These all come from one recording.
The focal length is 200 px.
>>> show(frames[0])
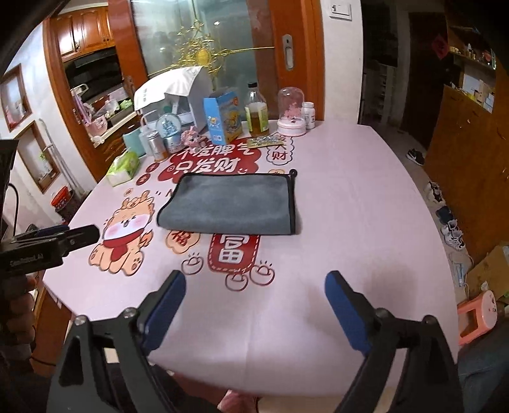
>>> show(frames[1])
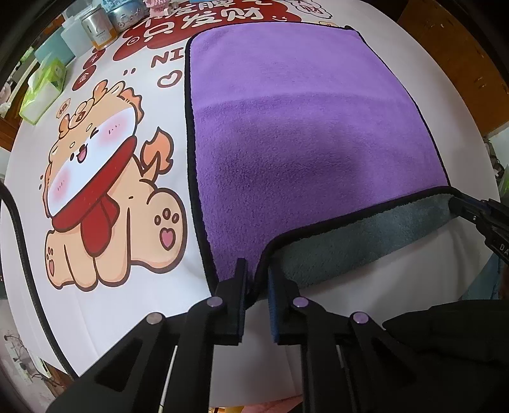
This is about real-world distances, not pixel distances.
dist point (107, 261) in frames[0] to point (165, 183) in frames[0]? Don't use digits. twenty-nine centimetres
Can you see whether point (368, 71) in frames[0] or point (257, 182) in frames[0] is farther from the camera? point (368, 71) in frames[0]
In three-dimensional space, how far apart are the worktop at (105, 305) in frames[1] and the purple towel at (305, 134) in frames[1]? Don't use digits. twenty-four centimetres
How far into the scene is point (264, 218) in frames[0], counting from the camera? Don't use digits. thirty-seven centimetres
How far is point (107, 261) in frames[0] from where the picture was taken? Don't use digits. thirty-seven centimetres
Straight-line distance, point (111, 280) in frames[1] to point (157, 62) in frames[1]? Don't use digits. twenty-six centimetres
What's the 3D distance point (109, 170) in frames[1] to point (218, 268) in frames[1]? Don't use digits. fourteen centimetres
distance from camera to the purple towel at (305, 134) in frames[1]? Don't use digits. fifteen centimetres
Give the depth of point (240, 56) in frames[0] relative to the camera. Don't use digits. sixty centimetres
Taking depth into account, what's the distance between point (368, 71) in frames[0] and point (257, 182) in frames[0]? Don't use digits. three hundred two centimetres
